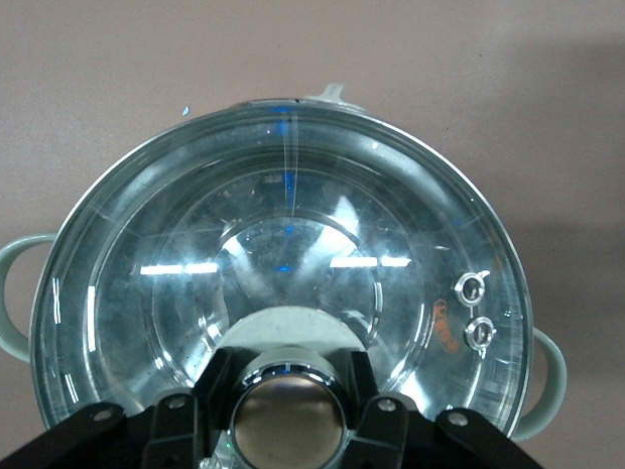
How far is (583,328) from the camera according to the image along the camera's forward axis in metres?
0.33

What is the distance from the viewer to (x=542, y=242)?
321mm

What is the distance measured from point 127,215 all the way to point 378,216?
0.13 m

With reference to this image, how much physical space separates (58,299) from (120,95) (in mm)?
184

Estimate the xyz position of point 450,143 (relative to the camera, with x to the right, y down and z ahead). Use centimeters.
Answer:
(11.0, -7.3, 31.2)

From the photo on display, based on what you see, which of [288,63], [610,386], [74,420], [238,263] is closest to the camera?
[74,420]

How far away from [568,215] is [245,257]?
0.890ft

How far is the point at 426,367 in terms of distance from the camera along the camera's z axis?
0.21 metres

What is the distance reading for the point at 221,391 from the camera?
0.14 metres

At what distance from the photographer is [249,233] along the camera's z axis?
0.701 ft

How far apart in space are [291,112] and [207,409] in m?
0.13

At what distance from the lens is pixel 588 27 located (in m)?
0.31

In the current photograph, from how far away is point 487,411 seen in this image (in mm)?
195

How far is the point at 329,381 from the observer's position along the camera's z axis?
0.433 ft

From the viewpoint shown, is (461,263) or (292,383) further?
(461,263)

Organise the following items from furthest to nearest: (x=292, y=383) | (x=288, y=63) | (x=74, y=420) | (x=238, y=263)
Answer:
1. (x=288, y=63)
2. (x=238, y=263)
3. (x=292, y=383)
4. (x=74, y=420)

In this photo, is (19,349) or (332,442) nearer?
(332,442)

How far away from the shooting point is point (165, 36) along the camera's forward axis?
0.990ft

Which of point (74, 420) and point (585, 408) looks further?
point (585, 408)

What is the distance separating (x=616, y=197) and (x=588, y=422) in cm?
19.7

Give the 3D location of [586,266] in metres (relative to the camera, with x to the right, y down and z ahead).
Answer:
(0.230, 0.027, 0.324)

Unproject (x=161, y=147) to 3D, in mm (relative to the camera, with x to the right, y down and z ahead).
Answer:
(-72, -41, 186)

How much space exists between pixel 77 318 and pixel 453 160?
279 mm
